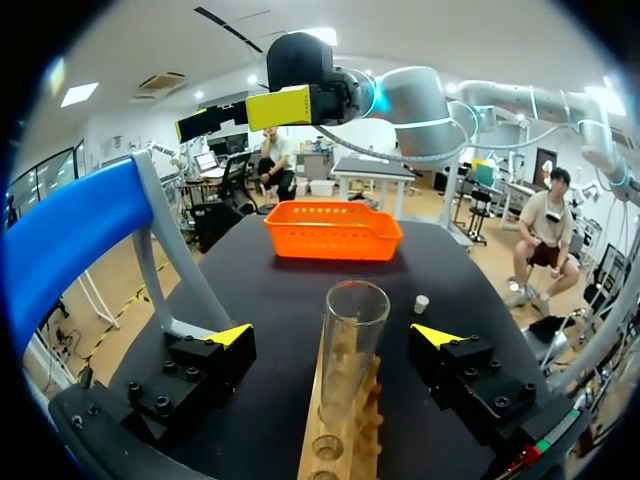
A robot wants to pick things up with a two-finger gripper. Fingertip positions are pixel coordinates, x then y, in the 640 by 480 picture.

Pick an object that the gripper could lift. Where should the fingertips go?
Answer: [[408, 304], [430, 312]]

